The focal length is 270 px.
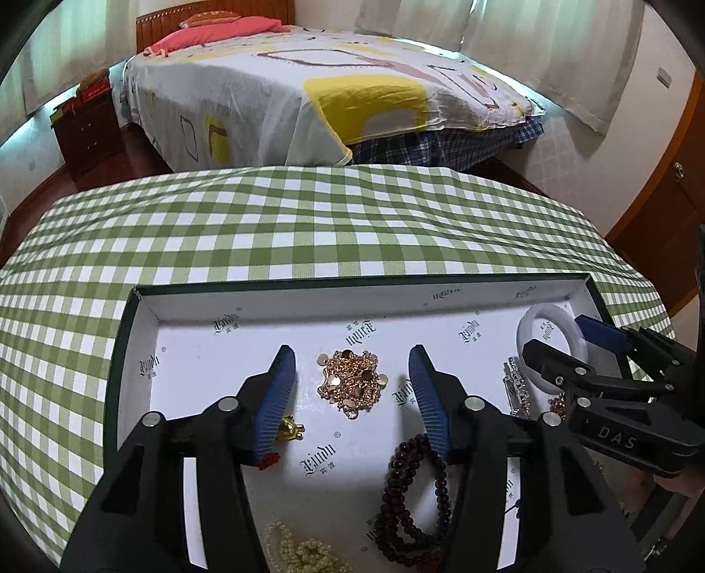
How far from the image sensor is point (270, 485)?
0.098 m

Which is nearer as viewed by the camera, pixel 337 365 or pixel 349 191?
pixel 337 365

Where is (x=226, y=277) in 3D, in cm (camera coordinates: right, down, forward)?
(-8.0, -0.5, 15.9)

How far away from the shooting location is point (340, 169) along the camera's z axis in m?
0.261

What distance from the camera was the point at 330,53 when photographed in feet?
1.350

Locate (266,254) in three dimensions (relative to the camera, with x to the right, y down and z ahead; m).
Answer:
(-0.056, -0.020, 0.171)

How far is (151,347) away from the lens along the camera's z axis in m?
0.120

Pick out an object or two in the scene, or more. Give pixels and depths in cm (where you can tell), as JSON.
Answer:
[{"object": "bed", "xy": [331, 88], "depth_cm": 24.0}, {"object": "silver clip", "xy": [515, 388], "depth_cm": 14.0}, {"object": "dark red bead bracelet", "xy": [414, 498]}, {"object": "gold chain", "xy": [352, 383]}, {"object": "nightstand", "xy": [88, 128]}, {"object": "white-lined tray", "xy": [264, 303], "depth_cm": 13.4}]

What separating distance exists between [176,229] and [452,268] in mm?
208

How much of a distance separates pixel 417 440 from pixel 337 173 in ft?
0.781

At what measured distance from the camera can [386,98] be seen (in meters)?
0.288

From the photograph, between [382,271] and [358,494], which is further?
[382,271]

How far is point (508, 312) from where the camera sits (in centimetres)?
17.2

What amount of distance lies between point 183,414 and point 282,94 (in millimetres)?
303

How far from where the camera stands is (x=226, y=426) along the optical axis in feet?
0.214

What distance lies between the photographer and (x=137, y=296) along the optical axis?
0.110m

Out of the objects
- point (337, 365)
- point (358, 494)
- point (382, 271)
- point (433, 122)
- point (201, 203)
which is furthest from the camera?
point (433, 122)

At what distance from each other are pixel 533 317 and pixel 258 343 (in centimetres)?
19.2
